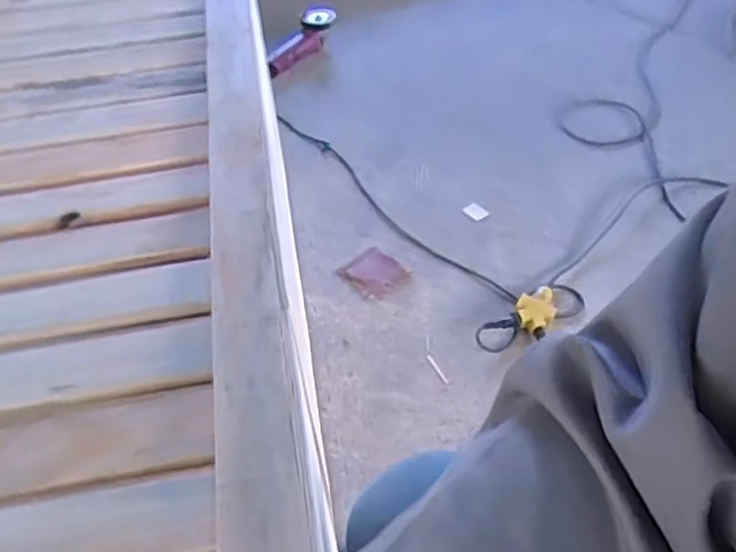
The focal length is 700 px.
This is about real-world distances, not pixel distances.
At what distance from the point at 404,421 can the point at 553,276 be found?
0.420 meters

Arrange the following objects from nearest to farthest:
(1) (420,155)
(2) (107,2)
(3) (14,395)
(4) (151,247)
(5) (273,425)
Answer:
(5) (273,425), (3) (14,395), (4) (151,247), (2) (107,2), (1) (420,155)

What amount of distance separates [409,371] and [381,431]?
131 mm

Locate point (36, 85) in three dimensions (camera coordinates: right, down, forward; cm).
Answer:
(-43.9, -25.3, 92.6)

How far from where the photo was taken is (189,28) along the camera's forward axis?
38.15 inches

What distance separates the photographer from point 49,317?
0.646 m

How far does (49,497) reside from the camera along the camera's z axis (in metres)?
0.532

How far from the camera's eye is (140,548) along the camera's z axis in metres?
0.487

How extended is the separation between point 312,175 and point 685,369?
134.6 cm

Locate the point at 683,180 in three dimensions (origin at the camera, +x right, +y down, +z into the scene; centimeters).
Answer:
(68.7, -20.7, 151.0)

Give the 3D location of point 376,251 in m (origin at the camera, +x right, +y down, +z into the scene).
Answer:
(0.018, -0.049, 1.400)

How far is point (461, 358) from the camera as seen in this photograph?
124.1 cm

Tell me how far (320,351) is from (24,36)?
681 mm

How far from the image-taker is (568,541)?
0.253m

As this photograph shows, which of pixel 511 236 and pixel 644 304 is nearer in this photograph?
pixel 644 304

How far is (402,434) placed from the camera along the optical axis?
114.3 cm

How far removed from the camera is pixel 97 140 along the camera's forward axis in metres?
0.826

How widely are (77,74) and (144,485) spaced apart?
63.6 cm

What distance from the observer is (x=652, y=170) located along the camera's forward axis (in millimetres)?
1573

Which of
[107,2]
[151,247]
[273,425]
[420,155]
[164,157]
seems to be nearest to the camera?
[273,425]

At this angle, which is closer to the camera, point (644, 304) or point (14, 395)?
point (644, 304)

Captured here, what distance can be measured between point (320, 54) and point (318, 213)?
23.14 inches
